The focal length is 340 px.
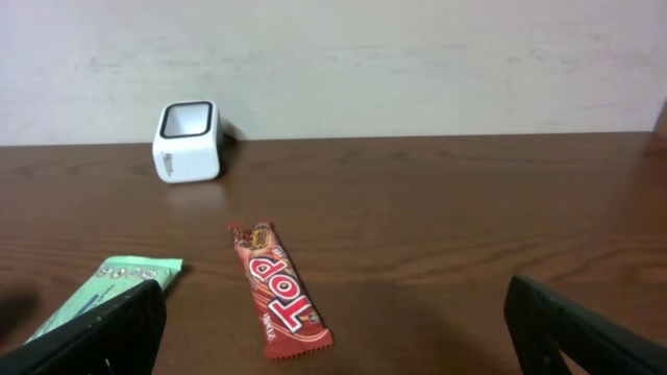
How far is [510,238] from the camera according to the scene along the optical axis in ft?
1.192

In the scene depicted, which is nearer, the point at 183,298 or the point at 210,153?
the point at 183,298

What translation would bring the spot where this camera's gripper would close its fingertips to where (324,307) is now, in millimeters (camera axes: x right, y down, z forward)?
(-5, 72, 201)

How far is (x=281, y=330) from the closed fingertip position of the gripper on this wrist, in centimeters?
18.8

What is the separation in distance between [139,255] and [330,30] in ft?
1.342

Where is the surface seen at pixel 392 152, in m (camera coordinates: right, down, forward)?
(0.101, -0.054, 0.552)

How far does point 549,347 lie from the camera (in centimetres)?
8.2

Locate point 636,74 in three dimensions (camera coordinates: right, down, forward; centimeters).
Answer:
(49.8, -18.2, 54.6)

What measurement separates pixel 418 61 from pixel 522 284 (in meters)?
0.514

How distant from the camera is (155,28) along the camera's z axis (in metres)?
0.528

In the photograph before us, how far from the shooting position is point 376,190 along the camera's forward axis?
0.457 meters

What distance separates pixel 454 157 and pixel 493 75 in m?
0.156

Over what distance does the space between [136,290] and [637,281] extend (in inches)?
15.81

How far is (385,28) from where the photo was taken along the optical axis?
0.518m

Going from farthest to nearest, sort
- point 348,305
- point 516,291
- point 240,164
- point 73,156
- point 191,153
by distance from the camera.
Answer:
point 73,156, point 240,164, point 191,153, point 348,305, point 516,291

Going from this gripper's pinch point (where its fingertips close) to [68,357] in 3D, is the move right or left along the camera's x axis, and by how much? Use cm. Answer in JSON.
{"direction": "left", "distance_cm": 4.8}

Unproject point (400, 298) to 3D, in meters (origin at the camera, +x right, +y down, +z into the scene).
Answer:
(0.063, 0.100, 0.301)

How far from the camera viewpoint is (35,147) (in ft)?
2.080

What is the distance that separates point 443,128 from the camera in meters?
0.597

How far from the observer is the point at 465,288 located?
308mm

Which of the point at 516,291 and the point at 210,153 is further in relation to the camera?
the point at 210,153

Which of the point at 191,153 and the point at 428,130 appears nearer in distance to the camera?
the point at 191,153

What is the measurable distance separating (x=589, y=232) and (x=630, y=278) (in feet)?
0.217

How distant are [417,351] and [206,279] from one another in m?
0.204

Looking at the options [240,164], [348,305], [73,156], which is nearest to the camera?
[348,305]

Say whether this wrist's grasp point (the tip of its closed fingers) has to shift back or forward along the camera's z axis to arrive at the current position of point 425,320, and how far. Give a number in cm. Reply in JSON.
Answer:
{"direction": "forward", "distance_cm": 18.6}

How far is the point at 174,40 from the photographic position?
21.08 inches
